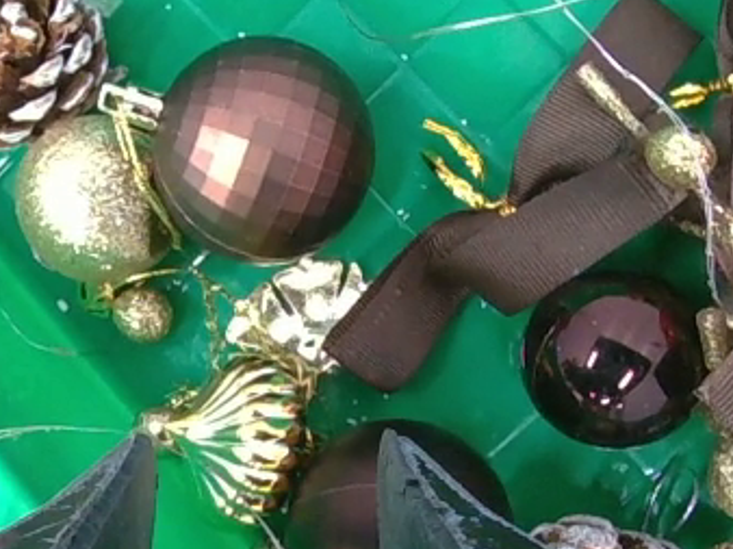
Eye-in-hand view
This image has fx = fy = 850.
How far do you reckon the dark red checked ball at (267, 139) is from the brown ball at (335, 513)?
2.9 inches.
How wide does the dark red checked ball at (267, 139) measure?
1.7 inches.
